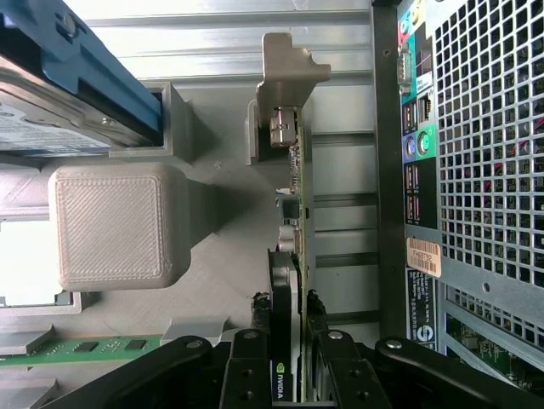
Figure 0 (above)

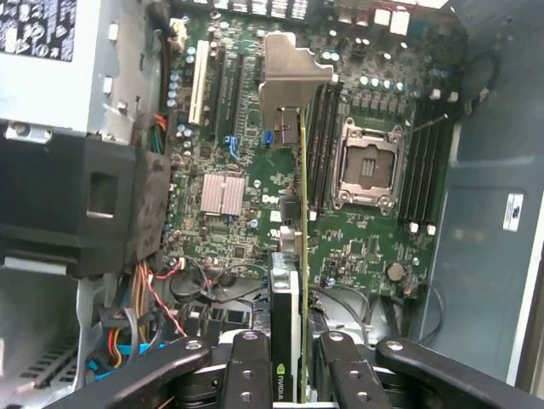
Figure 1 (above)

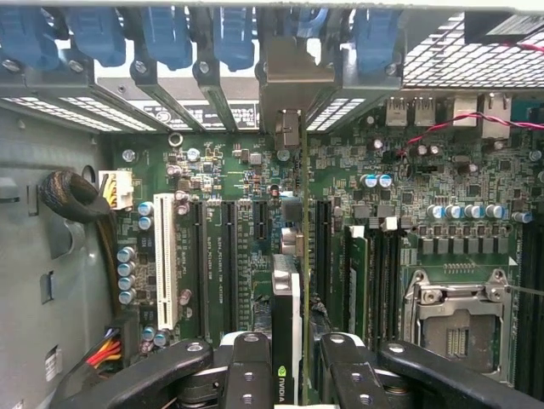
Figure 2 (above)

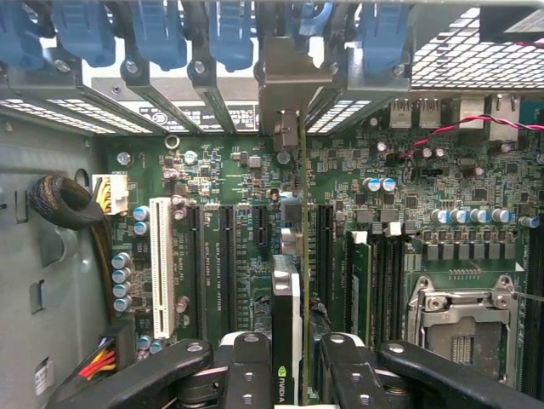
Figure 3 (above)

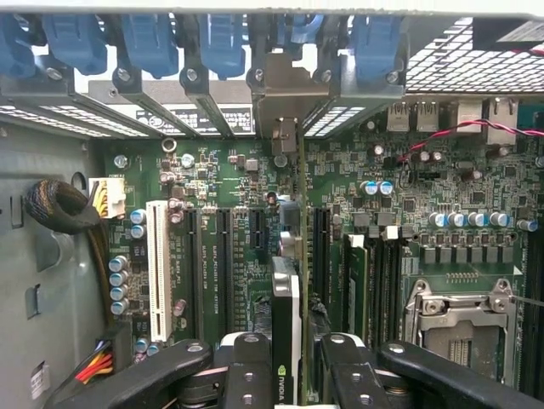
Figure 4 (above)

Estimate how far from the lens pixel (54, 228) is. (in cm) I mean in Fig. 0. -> Close to 7.5 centimeters.
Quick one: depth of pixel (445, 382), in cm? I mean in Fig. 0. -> Maybe 8.4 centimeters.
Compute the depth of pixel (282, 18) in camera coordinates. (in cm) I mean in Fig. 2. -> 10.1 centimeters.
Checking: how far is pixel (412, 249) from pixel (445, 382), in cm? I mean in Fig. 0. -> 12.1 centimeters
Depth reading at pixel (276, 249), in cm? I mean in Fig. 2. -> Looks like 22.4 centimeters.
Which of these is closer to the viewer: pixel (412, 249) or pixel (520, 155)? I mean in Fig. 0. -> Pixel (520, 155), it seems.
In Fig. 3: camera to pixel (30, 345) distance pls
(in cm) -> Estimated at 14.9 centimeters.
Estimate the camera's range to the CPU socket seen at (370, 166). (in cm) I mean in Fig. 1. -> Roughly 37.7 centimeters from the viewpoint.
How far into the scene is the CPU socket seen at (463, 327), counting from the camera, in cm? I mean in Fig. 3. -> 22.2 centimeters, roughly.
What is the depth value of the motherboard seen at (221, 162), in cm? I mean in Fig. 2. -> Approximately 21.8 centimeters.
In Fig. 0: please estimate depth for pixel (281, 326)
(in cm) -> Somewhere near 13.5 centimeters.
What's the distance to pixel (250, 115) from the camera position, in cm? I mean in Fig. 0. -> Roughly 18.1 centimeters.
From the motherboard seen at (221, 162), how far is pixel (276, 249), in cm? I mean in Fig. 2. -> Best guess: 6.7 centimeters.
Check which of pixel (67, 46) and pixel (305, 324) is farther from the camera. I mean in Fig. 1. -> It would be pixel (67, 46).
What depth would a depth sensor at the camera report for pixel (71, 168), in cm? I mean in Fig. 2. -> Maybe 18.2 centimeters.
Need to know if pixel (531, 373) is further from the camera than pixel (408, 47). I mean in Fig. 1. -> No
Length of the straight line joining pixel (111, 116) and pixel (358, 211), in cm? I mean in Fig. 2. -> Best guess: 15.3 centimeters.
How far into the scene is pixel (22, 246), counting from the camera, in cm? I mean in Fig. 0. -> Looks like 19.3 centimeters.
